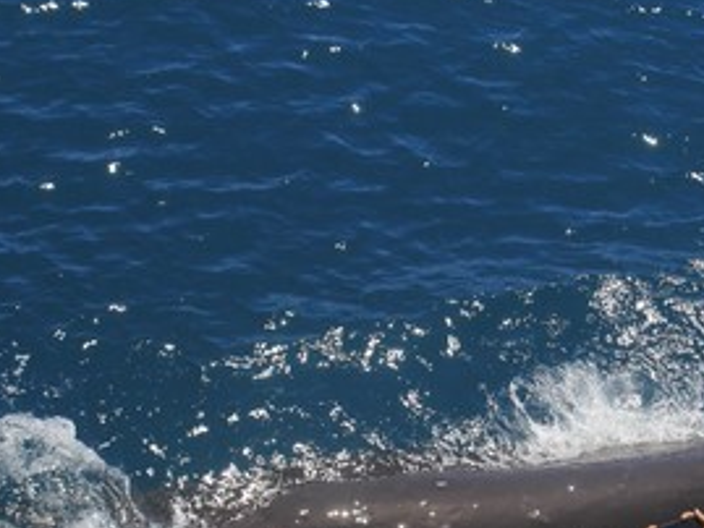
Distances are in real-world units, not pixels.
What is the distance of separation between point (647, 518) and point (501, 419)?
238 cm

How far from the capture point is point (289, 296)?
17.3 meters

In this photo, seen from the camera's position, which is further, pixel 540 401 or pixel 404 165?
pixel 404 165

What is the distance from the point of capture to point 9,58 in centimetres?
2012

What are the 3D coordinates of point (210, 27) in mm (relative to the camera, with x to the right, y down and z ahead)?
(-2027, -3404, 21261)

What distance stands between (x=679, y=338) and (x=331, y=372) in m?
4.32

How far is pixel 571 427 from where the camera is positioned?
53.0ft

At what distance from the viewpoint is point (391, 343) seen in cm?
1688

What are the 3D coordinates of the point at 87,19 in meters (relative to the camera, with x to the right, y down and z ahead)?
(-3.74, -3.46, 21.01)

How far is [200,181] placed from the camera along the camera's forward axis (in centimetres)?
1872

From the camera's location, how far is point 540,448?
1589 cm

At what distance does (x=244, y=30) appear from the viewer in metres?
21.3

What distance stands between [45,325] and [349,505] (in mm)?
4464

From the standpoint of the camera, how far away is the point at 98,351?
53.5ft

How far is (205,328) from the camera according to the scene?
16741mm

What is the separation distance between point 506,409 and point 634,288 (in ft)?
9.25

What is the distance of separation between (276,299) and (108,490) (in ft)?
11.6

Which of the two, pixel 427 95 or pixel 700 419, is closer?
pixel 700 419

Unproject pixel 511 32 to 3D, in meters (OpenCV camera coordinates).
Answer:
(2.43, -3.51, 22.14)

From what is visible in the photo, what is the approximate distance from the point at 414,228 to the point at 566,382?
10.4ft
